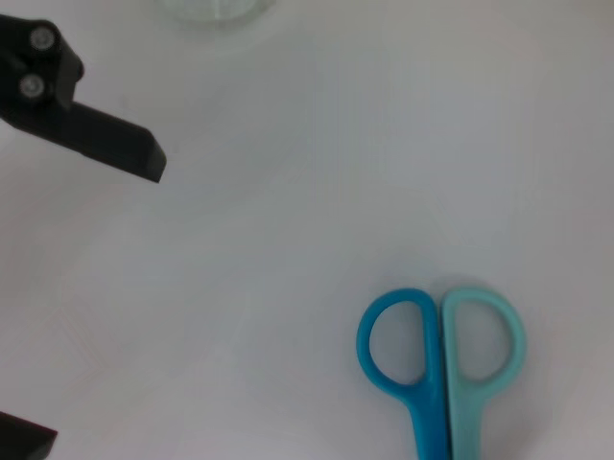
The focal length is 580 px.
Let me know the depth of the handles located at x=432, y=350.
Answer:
189mm
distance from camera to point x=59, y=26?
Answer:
215mm
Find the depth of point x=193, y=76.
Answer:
208mm
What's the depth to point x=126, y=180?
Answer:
206mm
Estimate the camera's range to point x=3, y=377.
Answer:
202mm
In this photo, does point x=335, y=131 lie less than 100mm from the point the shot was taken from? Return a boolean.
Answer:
false
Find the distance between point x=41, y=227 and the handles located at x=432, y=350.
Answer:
141mm
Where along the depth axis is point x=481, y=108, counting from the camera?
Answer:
199mm
